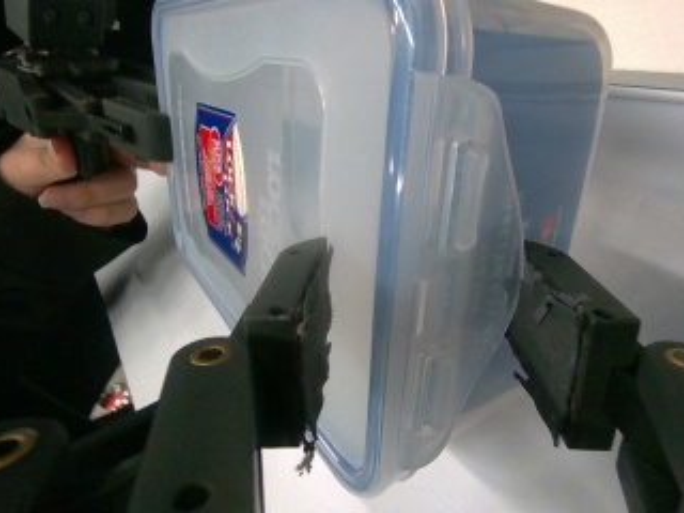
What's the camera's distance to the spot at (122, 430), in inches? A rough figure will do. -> That's 3 in.
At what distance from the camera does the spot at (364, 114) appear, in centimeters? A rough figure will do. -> Maybe 9 cm.
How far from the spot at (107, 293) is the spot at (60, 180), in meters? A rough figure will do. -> approx 0.17 m
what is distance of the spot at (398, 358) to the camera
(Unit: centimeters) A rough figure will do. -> Close to 9 cm.
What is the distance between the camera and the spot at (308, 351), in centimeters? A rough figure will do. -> It's 8 cm away.
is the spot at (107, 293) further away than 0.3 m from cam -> yep
